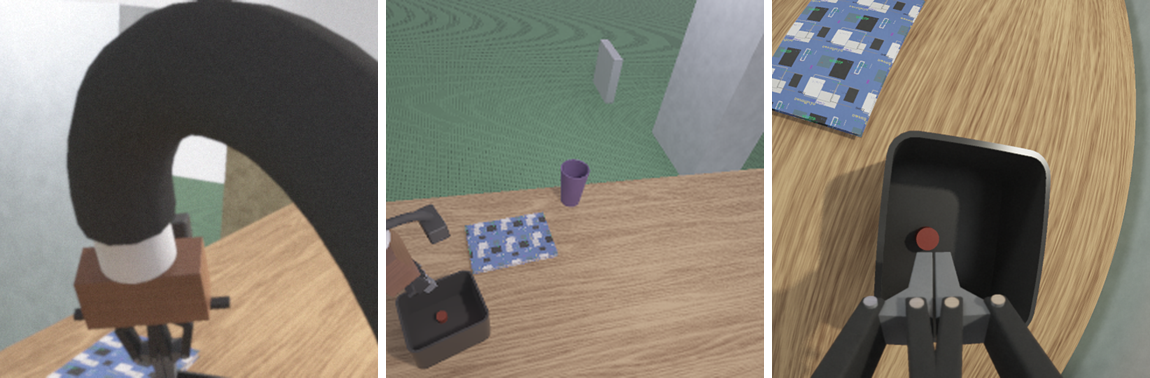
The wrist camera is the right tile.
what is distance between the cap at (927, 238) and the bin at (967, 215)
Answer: 4.4 cm
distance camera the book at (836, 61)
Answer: 18.1 cm
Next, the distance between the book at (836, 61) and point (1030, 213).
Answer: 21.3 cm
